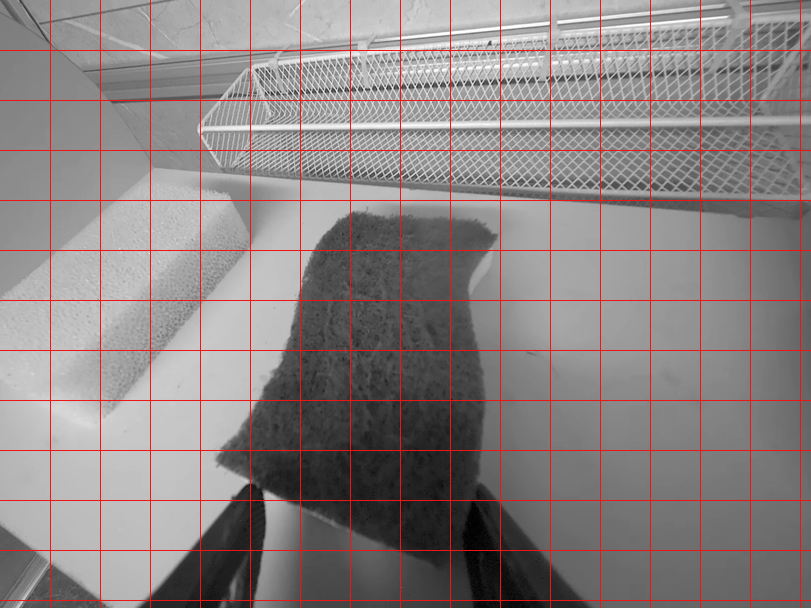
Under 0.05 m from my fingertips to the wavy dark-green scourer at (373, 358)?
yes
